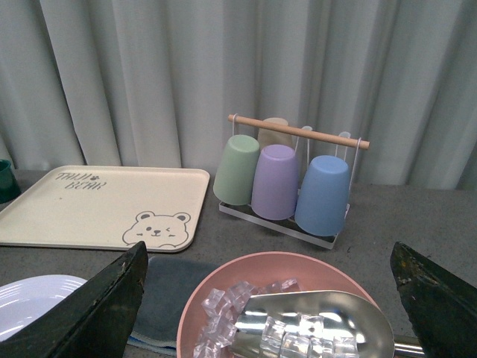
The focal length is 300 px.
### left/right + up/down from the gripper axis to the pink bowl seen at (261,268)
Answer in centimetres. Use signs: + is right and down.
(1.8, 20.1)

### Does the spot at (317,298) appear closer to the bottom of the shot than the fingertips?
yes

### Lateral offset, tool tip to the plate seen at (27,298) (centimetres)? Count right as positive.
-29.1

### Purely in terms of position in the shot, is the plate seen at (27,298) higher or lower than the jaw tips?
lower

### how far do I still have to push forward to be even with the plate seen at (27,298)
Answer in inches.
7.3

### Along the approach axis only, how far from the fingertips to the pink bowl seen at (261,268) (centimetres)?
18.4

